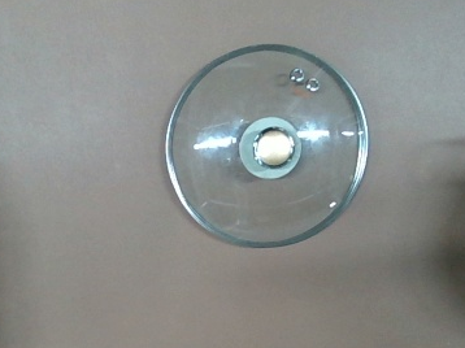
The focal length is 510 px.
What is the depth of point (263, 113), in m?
0.60
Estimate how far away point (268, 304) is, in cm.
64.6
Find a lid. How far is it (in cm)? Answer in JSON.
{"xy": [266, 131], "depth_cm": 55.5}
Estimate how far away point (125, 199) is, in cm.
62.7
